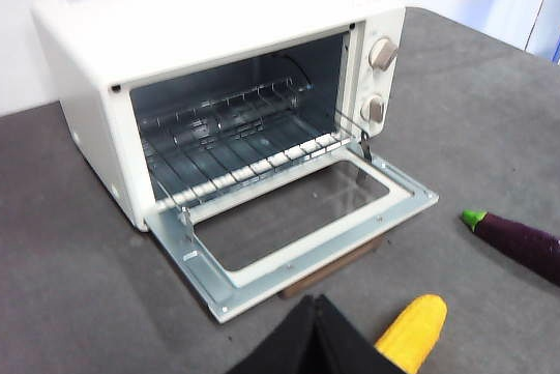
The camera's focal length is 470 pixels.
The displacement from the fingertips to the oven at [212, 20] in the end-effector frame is 104 millimeters to the left, 90 millimeters up and 414 millimeters forward.
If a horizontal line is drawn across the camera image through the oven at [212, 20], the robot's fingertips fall below it.
